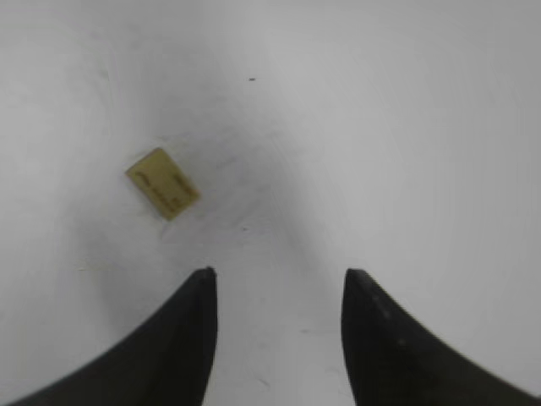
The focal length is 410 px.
How far is the yellow eraser from me, looking through this camera? Report lengths in centimeters. Number only.
Answer: 21.4
I need to point straight at the yellow eraser. How much left/right, how much up/down? Report lengths in centimeters.
Answer: 6.2 to the left; 0.5 up
